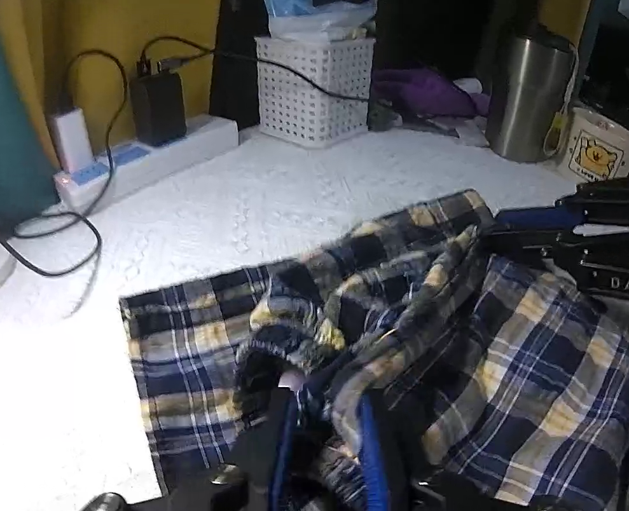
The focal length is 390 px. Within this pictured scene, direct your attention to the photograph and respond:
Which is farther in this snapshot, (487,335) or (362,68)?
(362,68)

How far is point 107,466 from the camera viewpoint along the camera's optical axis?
0.458 ft

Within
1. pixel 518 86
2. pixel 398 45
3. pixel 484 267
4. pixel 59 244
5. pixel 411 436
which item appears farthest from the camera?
pixel 398 45

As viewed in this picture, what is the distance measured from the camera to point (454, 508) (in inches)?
2.39

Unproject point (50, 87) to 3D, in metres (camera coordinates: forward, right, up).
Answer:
(0.273, -0.239, 0.161)

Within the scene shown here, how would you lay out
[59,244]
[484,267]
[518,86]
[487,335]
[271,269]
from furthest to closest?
[518,86], [59,244], [271,269], [484,267], [487,335]

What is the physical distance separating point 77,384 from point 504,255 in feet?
0.833

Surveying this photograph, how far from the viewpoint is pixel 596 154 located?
1.147ft

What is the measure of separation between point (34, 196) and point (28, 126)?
0.221 feet

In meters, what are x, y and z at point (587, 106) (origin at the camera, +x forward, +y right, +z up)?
(0.942, 0.843, 0.500)

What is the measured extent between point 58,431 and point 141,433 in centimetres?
4.7

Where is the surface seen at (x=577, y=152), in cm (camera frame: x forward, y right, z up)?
(37.0, 30.3, 13.1)

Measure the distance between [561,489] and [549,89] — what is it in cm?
39.9

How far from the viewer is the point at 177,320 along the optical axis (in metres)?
0.191

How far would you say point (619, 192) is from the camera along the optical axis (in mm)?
187

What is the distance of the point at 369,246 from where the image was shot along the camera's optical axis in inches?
8.02

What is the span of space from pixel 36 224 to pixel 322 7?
338 millimetres

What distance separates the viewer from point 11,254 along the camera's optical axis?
0.244 metres

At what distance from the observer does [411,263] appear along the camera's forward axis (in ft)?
0.635

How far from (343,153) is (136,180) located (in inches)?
8.05

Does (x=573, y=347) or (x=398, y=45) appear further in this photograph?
(x=398, y=45)

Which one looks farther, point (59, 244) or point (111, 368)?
point (59, 244)

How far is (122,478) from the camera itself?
13.6 cm
